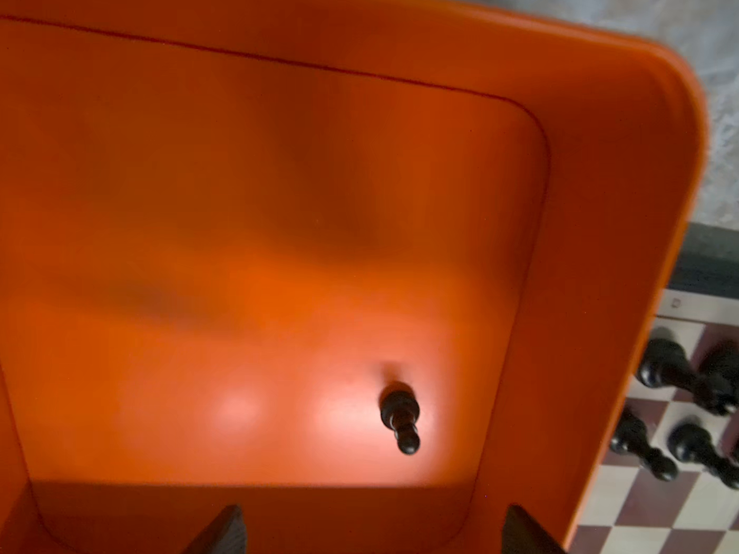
- In the camera view, which horizontal direction from the gripper is the orange tray @ column 684, row 129 in?
- Right.
- The single glossy black pawn doesn't move. Which direction in the frame, up or down, does the orange tray @ column 684, row 129 have to travel to reach it?
- Down.
- Moving the single glossy black pawn horizontally to reach the orange tray @ column 684, row 129: right or left?
- Right.
- Camera-relative depth: does the orange tray @ column 684, row 129 move closer or farther to get to the single glossy black pawn?
- Farther.
